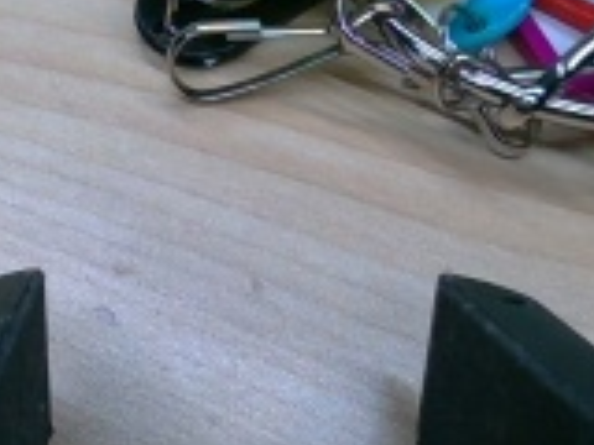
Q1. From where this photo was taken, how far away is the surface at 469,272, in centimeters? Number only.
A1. 13

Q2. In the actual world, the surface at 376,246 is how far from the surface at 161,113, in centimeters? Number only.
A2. 4

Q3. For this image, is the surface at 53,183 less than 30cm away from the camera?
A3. Yes.

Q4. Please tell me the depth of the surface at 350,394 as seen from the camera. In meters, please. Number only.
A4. 0.11

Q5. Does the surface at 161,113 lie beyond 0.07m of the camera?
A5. Yes.

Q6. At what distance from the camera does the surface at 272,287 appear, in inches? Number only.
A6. 5

